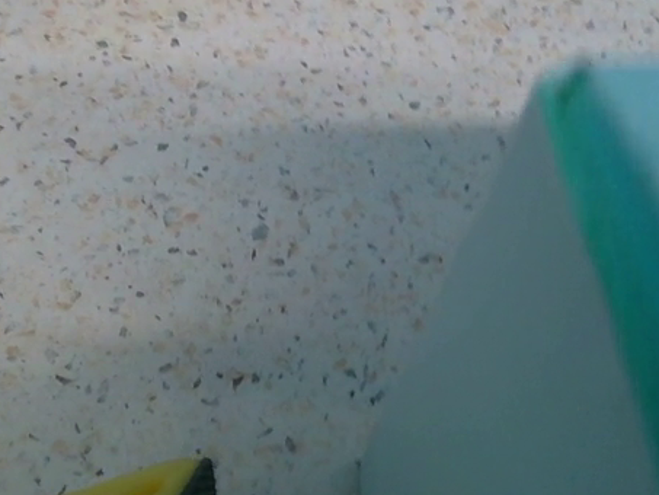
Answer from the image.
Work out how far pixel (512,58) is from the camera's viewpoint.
about 184 mm

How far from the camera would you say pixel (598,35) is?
about 192 mm

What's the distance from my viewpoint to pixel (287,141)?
about 162 mm

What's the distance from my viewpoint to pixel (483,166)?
about 162 mm

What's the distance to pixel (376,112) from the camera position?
about 169 mm

